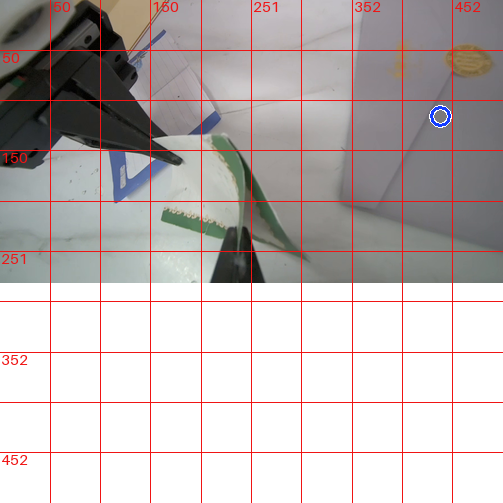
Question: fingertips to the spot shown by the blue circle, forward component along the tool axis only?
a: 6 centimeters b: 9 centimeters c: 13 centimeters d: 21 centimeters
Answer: a

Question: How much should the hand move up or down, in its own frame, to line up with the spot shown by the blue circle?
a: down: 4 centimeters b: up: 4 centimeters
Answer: b

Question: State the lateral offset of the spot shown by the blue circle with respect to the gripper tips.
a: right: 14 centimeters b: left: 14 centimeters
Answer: a

